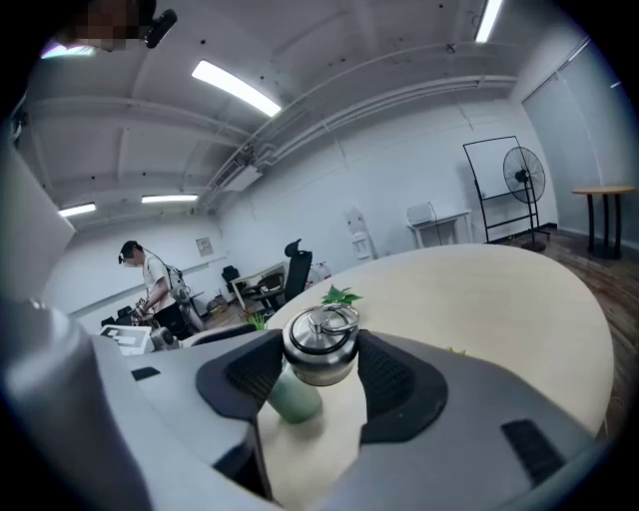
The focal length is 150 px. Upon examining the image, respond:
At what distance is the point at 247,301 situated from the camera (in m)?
3.647

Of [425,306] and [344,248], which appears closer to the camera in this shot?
[425,306]

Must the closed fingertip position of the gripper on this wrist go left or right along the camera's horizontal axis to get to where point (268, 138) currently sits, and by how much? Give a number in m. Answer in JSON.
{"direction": "left", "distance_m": 1.007}

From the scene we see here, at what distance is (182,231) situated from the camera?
3.243 meters

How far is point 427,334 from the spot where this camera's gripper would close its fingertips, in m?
0.277

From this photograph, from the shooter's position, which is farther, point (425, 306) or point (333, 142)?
point (333, 142)

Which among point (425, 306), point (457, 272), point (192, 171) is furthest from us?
point (192, 171)

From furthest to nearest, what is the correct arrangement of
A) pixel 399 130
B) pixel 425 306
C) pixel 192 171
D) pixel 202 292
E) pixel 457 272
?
pixel 202 292 → pixel 192 171 → pixel 399 130 → pixel 457 272 → pixel 425 306

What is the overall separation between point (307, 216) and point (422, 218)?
209.0 cm

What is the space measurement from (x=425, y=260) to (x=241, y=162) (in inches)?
131.65

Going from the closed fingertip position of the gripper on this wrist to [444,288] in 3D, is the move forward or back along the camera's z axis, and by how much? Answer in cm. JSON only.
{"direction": "forward", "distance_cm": 24.9}

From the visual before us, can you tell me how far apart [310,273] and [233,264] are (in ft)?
9.508

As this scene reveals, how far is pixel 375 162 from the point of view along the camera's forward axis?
88.57 inches

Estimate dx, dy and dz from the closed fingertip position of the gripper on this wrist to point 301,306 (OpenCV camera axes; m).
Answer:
(-0.078, 0.153, 0.502)

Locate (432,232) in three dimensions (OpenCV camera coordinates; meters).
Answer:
(1.846, -0.424, 2.157)

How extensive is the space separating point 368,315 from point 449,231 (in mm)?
2638

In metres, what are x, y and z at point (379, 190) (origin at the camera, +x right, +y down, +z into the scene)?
(0.995, -1.150, 2.352)

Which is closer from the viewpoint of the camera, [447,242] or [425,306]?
[425,306]

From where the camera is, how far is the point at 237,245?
4.072 meters

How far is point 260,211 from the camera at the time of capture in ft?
11.354

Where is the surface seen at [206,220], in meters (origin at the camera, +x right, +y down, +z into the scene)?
(-3.521, -1.148, 3.889)

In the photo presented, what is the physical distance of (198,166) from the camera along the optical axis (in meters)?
2.386

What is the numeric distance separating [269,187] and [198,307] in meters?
3.683

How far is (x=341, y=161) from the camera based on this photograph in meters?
2.465

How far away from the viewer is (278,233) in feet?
11.119

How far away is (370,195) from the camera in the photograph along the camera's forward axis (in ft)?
7.976

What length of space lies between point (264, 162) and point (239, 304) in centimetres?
354.2
